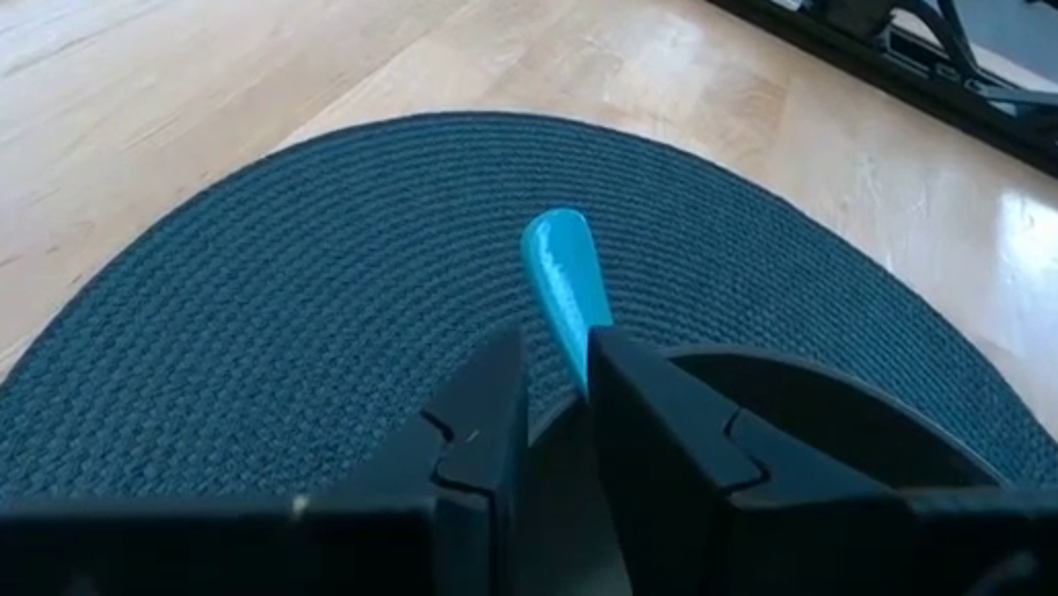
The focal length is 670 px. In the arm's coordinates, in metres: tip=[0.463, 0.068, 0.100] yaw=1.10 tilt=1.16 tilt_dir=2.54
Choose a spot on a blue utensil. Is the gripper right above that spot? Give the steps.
Blue utensil: at (559, 255)
Where the gripper would land: (419, 555)
Error right in the picture: about 0.004 m
Error up in the picture: about 0.025 m
Picture right, in the arm's axes = (cos(yaw), sin(yaw)) = (cos(1.10), sin(1.10)) = (0.454, 0.891)
Picture up, in the arm's axes = (-sin(yaw), cos(yaw)) = (-0.891, 0.454)
Move = error right * picture right + error up * picture up = 0.004 * (0.454, 0.891) + 0.025 * (-0.891, 0.454) = (-0.020, 0.015) m
Goal = tip + move = (0.463, 0.068) + (-0.020, 0.015) = (0.443, 0.083) m
Length of the move = sqrt((-0.020)^2 + 0.015^2) = 0.025 m
Lined up (within 0.02 m)? 0.025 >= 0.02, so no
